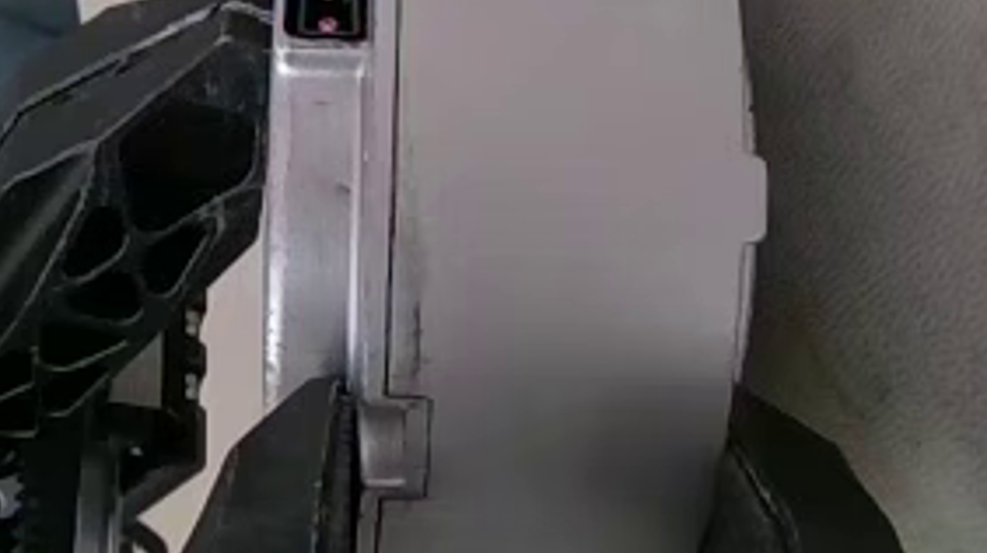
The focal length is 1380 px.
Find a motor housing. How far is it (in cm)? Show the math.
Position in the image: (554, 222)
Endpoints: (271, 214), (753, 246)
Apparent span = √((753 − 271)² + (246 − 214)²) = 483 px
Actual span ≈ 3.2 cm
Distance from the camera = focal length × actual span ÷ apparent span = 1380 × 3.2 ÷ 483 = 9.1 cm
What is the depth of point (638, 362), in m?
0.083
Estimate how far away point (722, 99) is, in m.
0.083
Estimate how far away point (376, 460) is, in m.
0.087
